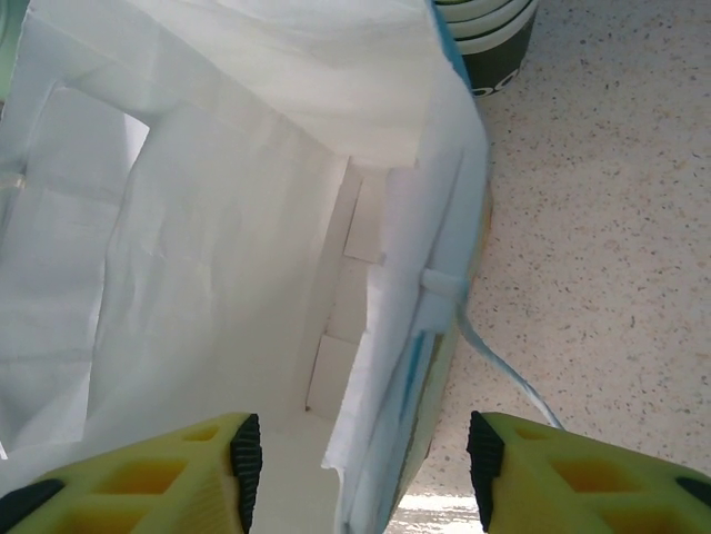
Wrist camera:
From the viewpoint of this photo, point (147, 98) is 169 millimeters away.
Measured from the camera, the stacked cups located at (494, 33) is 240 millimeters away.
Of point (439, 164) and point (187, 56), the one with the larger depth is point (187, 56).
